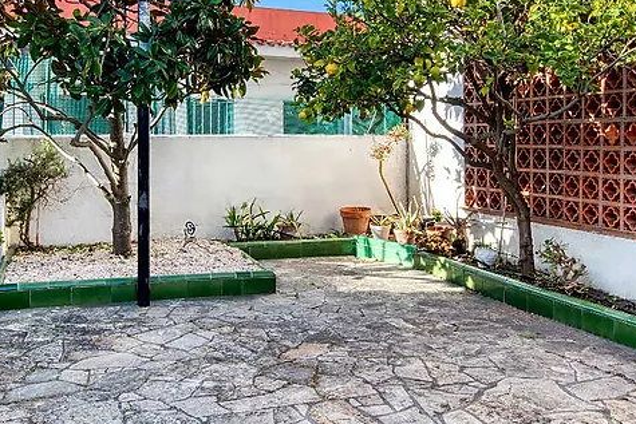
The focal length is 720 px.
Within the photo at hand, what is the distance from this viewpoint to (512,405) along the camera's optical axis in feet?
13.3

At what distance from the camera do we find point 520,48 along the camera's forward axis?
17.0ft

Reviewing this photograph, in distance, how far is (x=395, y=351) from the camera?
5.08 metres

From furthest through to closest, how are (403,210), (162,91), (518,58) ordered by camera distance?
(403,210)
(162,91)
(518,58)

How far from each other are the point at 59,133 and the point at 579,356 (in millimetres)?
6735

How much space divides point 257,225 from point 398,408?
5.47 meters

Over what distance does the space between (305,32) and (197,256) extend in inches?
110

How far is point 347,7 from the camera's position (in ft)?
20.0

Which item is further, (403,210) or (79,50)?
(403,210)

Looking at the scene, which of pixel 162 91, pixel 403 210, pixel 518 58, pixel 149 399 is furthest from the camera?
pixel 403 210

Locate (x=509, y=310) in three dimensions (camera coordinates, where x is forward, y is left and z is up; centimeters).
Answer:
(631, -164, -84)

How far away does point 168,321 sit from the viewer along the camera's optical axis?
584cm

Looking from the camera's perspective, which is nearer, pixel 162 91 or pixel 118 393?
pixel 118 393

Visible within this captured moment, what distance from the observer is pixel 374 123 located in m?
10.0

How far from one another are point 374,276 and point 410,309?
1.54m

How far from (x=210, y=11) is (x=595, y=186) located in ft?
12.4

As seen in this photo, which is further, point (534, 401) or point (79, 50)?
point (79, 50)

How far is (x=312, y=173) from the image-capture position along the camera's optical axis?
383 inches

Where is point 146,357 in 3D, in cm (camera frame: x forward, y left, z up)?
(489, 115, -96)

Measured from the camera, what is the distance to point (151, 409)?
396 centimetres

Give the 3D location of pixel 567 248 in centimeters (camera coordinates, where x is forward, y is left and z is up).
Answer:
(676, -231, -32)

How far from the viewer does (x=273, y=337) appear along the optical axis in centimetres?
538

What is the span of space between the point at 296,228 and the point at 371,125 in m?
1.86
